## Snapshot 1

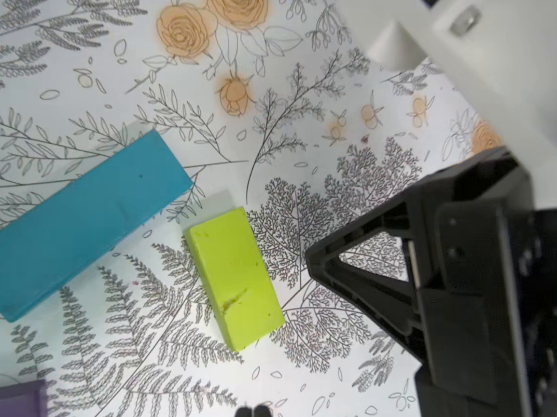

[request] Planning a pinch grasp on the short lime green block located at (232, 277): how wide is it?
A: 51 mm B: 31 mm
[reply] B
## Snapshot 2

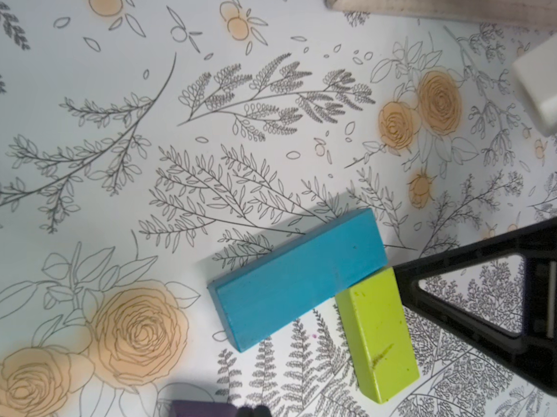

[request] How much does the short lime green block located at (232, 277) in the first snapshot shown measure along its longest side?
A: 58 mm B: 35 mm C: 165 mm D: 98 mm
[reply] A
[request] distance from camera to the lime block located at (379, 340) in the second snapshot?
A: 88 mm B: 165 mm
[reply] B
